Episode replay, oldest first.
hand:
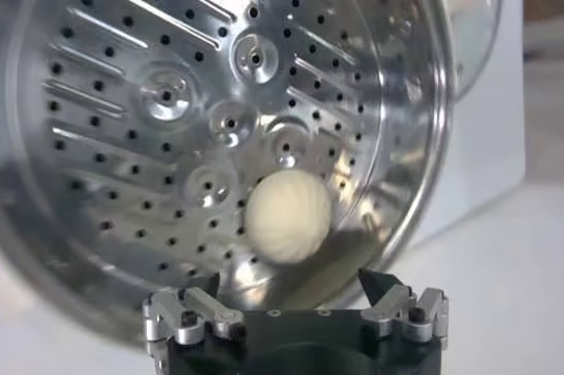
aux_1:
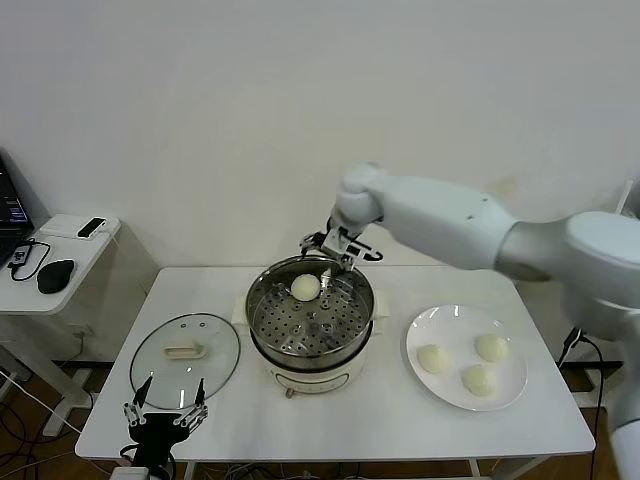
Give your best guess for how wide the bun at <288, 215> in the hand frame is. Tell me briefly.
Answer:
7.1 cm or so.
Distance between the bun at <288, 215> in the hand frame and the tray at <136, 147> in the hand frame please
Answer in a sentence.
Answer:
My estimate is 12.2 cm.
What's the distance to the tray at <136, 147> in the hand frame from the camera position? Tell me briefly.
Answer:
Approximately 24.6 cm.
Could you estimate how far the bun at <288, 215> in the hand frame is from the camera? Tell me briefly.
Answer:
26.8 cm or so.
